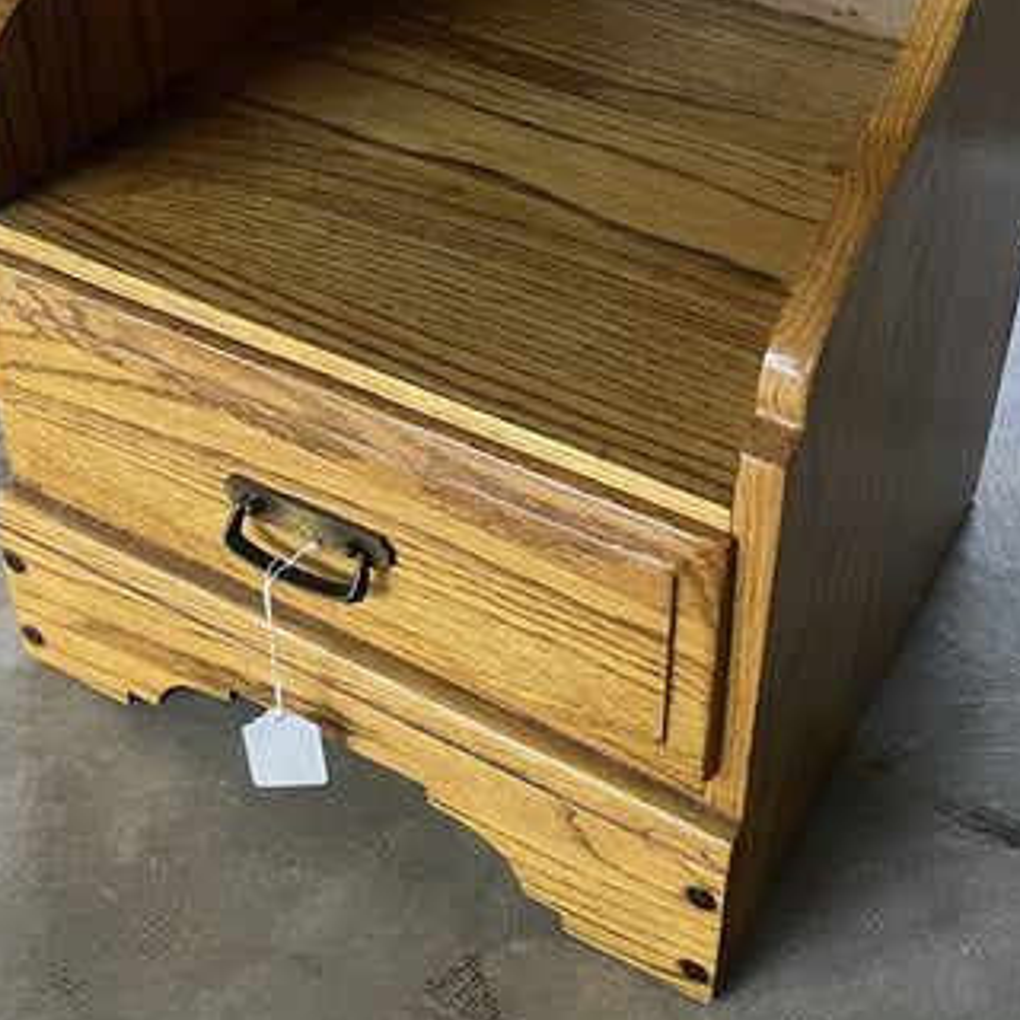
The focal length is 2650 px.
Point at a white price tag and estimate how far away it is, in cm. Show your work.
Location: (282, 725)
Edge pixels: (275, 562), (285, 788)
Apparent size = √((285 − 275)² + (788 − 562)²) = 226 px
Real size ≈ 10.0 cm
Distance = focal length × real size ÷ apparent size = 2650 × 10.0 ÷ 226 = 117.3 cm
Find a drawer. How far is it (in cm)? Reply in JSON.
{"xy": [393, 476], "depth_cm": 105.7}
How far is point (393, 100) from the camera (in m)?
1.20
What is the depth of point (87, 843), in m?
1.20
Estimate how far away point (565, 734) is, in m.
1.10
